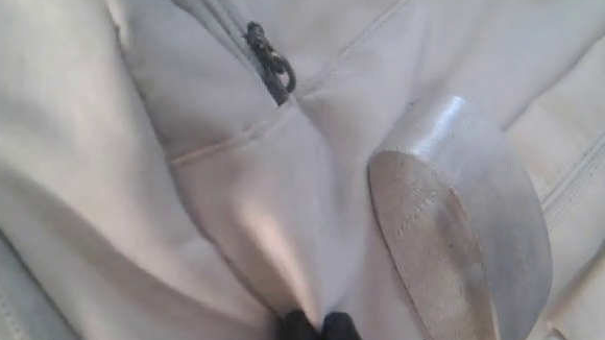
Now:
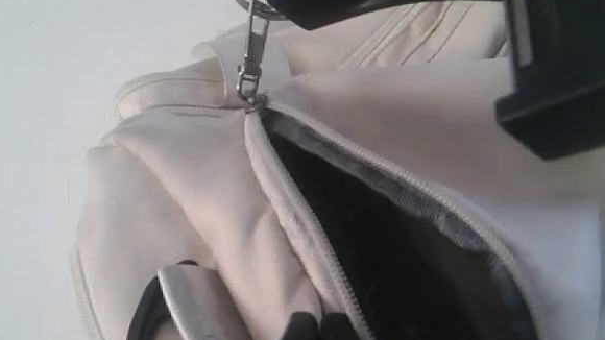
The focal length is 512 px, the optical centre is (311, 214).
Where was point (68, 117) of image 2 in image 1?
out of view
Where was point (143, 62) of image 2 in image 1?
out of view
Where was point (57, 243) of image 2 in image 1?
out of view
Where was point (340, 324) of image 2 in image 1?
on the gripper
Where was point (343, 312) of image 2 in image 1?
moved
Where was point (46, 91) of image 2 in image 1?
out of view
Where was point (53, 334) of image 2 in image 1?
out of view
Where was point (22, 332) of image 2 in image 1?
out of view
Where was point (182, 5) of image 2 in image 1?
out of view
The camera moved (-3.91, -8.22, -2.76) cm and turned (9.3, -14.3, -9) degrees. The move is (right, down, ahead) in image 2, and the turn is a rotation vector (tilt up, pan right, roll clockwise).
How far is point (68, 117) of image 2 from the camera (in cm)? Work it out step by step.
In image 1: out of view, so can't triangulate
Depth by eye ~ 39.2 cm
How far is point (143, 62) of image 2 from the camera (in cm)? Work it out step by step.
In image 1: out of view, so can't triangulate
Depth by eye ~ 41.3 cm
